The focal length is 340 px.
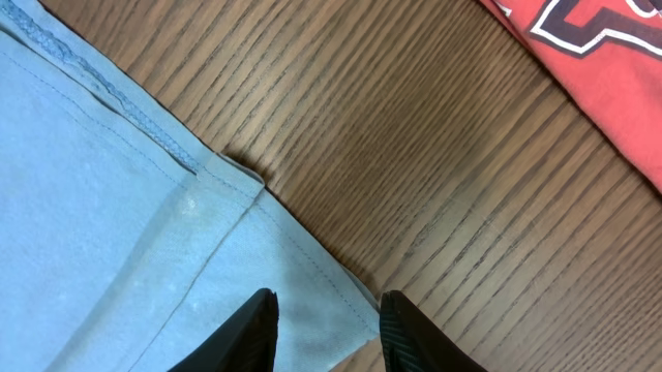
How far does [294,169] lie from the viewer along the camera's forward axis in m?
0.169

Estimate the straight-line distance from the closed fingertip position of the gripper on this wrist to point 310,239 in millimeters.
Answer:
81

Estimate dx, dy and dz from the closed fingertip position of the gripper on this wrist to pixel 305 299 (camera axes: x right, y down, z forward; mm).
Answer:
(-12, 27, 87)

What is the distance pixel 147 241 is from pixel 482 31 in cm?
19.7

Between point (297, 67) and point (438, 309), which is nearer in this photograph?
point (297, 67)

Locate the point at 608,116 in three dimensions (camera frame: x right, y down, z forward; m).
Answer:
(0.129, -0.032, 0.153)

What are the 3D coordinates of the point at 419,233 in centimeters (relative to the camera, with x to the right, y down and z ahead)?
(4.7, 2.5, 17.4)

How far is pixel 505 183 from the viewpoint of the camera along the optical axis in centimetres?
16.8

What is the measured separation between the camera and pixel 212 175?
0.556 ft

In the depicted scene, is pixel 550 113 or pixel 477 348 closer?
pixel 550 113

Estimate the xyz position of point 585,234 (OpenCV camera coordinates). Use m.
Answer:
(0.134, 0.026, 0.173)

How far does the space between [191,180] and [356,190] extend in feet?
0.275

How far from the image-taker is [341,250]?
0.579 feet

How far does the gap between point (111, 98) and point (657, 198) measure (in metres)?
0.278

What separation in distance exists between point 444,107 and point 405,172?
0.036m

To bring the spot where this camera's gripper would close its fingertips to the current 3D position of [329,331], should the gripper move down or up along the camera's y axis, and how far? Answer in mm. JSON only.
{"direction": "down", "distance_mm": 46}

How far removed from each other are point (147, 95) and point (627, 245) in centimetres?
25.6

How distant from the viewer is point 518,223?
172mm

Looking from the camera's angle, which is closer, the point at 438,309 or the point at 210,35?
the point at 210,35

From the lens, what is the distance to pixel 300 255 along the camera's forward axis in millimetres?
177

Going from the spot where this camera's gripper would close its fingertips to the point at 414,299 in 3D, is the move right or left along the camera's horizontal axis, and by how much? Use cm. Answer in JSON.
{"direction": "right", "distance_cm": 4.7}

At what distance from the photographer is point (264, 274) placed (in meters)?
0.179

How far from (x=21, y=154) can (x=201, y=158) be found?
0.092 meters

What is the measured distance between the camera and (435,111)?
0.533ft

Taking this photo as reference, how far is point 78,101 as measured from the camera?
0.536 ft
